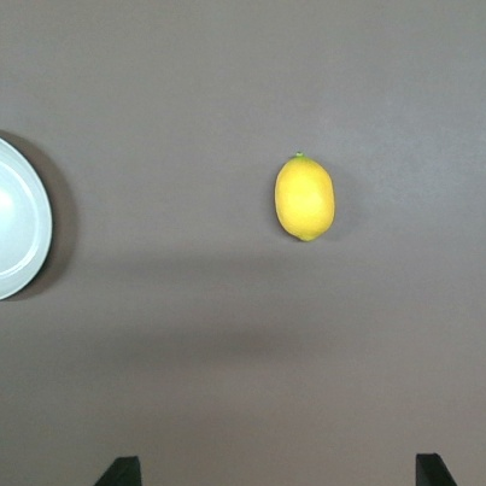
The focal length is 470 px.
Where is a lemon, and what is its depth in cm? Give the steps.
Position in the image: (303, 183)
Opposite edges: (305, 156), (305, 240)
Size in pixels = 240 - 156 = 84 px
Real size ≈ 8.9 cm
Distance = focal length * real size / size in pixels = 470 * 8.9 / 84 = 49.8 cm
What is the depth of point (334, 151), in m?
0.523
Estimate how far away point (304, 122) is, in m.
0.519
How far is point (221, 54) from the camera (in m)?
0.508
